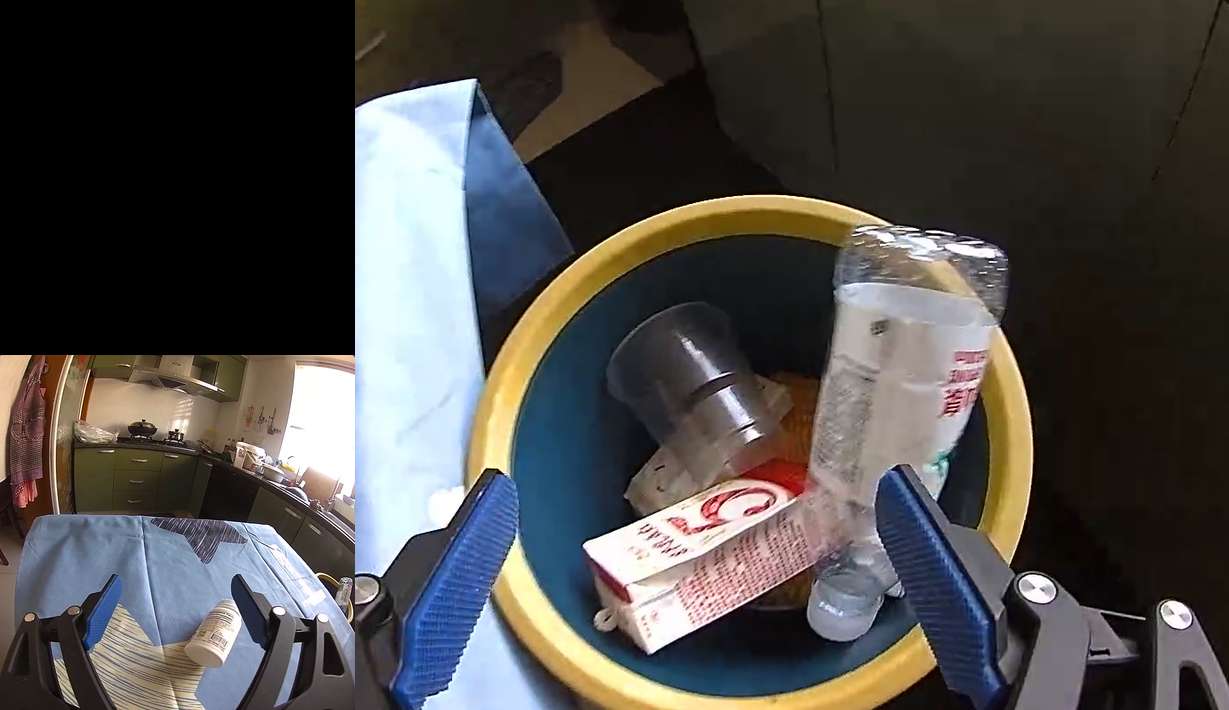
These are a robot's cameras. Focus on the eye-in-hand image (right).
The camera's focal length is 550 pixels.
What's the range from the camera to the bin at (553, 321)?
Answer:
~9.3 in
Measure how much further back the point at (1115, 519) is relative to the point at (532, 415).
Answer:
~15.5 in
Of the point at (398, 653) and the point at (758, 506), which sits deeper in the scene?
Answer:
the point at (758, 506)
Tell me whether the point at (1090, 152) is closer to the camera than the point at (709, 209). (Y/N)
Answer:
N
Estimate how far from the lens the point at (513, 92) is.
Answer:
~56.2 in
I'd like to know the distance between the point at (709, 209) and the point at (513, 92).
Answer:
~63.9 in
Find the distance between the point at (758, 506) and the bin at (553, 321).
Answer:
~4.9 in
